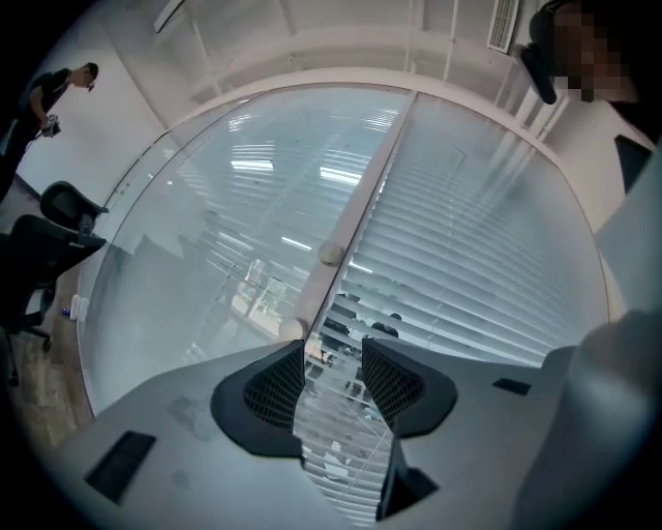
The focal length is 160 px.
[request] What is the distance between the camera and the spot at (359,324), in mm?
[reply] Looks like 192 mm.
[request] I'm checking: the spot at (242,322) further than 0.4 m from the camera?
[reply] No
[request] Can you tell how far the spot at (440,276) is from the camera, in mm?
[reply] Depth: 204 mm.
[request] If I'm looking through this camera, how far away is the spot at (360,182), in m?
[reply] Somewhere near 0.261 m.
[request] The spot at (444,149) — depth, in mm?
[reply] About 317 mm from the camera.
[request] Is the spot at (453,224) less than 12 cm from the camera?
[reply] No
